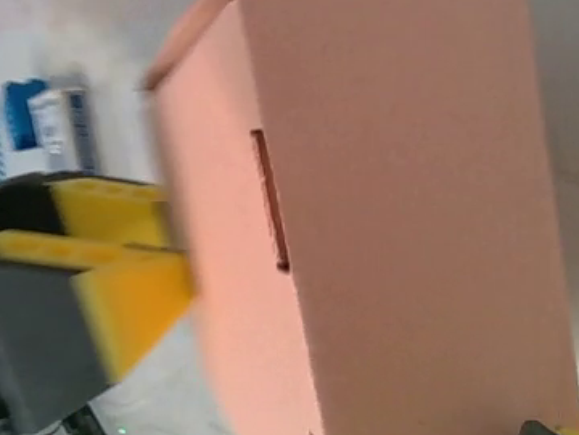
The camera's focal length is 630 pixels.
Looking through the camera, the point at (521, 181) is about 10.3 cm away.
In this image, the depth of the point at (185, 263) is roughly 18.9 cm.
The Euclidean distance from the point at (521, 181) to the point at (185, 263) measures 11.0 cm.
